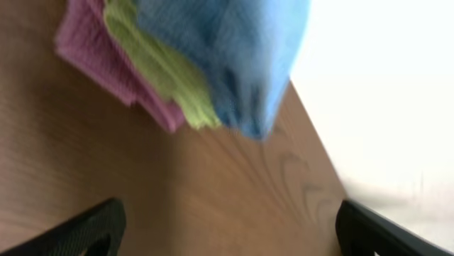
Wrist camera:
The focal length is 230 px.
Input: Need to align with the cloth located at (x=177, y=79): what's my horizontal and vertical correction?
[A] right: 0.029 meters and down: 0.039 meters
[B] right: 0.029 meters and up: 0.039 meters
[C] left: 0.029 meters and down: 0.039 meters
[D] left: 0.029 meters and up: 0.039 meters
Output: [D] left: 0.029 meters and up: 0.039 meters
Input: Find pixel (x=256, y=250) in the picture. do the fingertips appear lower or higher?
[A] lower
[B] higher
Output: [B] higher
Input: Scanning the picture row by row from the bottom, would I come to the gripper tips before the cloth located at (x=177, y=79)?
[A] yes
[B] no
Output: [A] yes
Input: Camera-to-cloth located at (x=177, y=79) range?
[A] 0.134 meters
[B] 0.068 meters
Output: [A] 0.134 meters
